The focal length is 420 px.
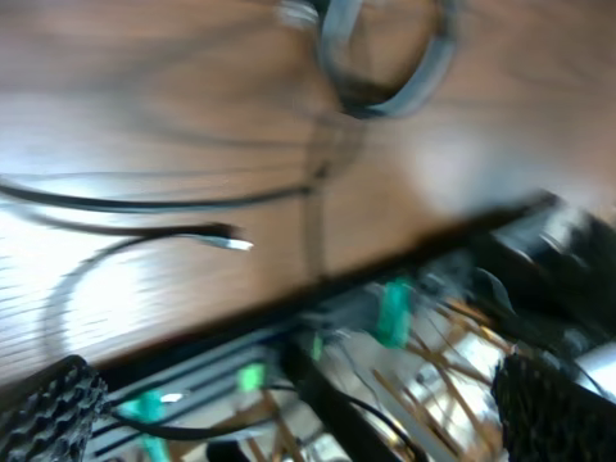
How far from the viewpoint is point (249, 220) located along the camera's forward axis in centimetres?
27.4

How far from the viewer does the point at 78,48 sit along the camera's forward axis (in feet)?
0.558

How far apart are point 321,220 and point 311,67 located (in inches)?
4.53

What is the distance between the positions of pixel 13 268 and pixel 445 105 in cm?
32.0

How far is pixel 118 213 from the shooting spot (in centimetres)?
21.7

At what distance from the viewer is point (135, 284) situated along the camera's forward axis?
24.4cm

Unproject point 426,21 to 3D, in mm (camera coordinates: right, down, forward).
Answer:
(81, -143, 285)

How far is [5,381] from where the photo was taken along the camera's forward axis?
22.3cm

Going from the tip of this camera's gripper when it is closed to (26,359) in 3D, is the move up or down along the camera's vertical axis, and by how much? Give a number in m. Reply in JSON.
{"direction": "down", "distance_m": 0.038}

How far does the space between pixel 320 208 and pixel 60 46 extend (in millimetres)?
192

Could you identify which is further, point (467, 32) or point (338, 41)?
point (467, 32)

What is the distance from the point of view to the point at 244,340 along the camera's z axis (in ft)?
0.984

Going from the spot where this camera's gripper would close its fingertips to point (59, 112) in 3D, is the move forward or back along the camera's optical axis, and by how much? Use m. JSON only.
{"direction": "forward", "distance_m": 0.082}

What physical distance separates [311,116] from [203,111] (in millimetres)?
74

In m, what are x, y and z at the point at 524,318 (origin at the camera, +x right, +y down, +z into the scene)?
(0.196, 0.080, 0.381)

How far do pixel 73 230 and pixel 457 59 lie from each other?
0.967ft

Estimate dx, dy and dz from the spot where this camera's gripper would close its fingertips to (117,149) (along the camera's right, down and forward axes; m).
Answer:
(-0.089, -0.074, 0.105)

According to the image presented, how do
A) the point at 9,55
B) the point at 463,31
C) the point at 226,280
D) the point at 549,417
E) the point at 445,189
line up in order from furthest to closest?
the point at 445,189 → the point at 463,31 → the point at 226,280 → the point at 9,55 → the point at 549,417

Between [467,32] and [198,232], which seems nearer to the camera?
[198,232]

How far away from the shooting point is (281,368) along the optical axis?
340 millimetres

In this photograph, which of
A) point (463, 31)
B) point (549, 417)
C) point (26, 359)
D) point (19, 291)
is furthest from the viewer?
point (463, 31)

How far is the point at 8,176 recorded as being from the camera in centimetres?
17.7

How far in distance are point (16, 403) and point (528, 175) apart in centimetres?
55.5

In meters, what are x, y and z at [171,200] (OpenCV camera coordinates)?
(-0.077, -0.017, 0.232)

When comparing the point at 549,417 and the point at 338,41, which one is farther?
the point at 338,41

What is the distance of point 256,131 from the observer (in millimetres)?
245

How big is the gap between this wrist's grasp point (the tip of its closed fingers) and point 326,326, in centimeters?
26.8
